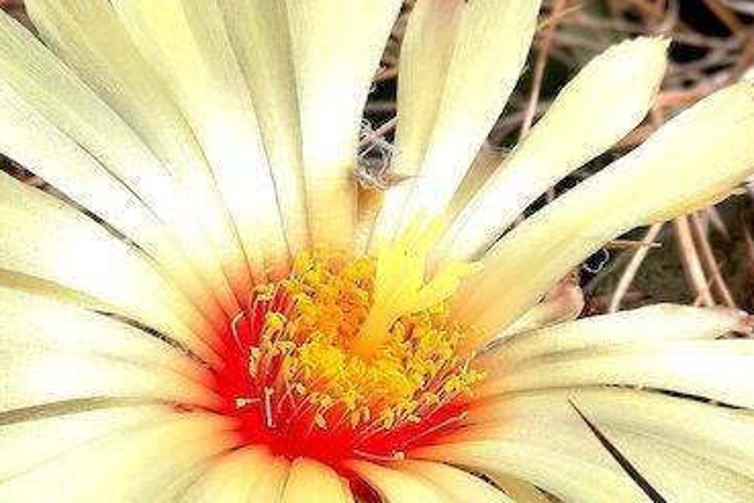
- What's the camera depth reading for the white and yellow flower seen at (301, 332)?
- 175 millimetres
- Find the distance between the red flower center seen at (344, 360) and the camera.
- 172 millimetres
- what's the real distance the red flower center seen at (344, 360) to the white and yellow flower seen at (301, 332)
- 5 millimetres
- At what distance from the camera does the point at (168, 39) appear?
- 175 millimetres
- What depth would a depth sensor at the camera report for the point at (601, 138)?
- 181 millimetres
